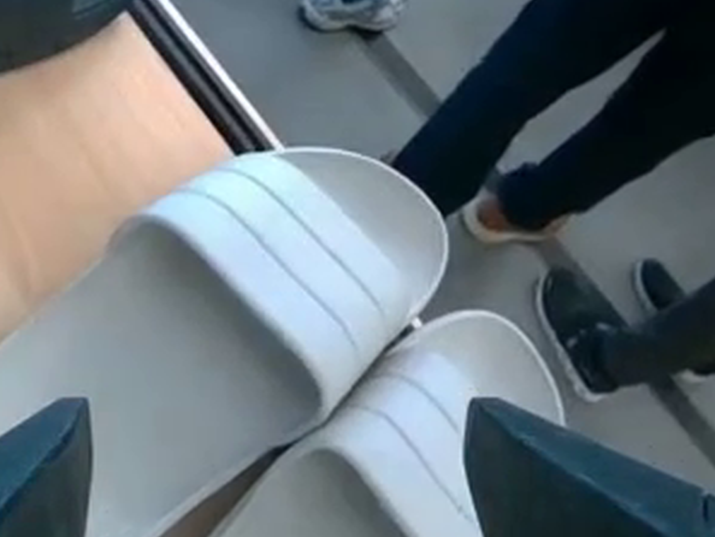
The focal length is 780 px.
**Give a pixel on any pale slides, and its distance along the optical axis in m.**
(229, 326), 0.280 m

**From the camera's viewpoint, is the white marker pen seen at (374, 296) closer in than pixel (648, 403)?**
not in this picture

